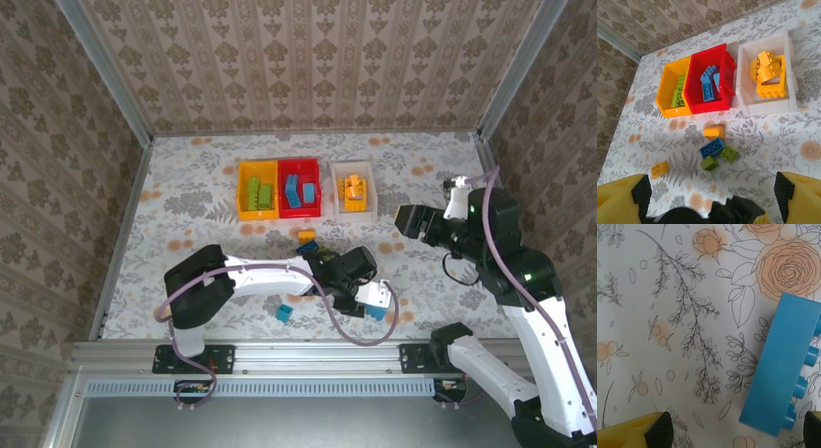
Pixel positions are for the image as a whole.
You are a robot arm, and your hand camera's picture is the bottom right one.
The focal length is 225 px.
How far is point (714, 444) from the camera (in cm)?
13.7
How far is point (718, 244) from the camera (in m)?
0.144
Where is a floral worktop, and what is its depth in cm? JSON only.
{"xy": [634, 312], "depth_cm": 15.5}
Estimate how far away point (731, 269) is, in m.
0.141
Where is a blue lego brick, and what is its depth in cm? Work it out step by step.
Position in the image: (786, 366)
Endpoints: (763, 431), (808, 299)
Apparent size = sqrt((808 - 763)**2 + (431 - 299)**2) = 139 px
Physical size ~ 6.2 cm
Depth = focal length * physical size / apparent size = 225 * 6.2 / 139 = 10.0 cm
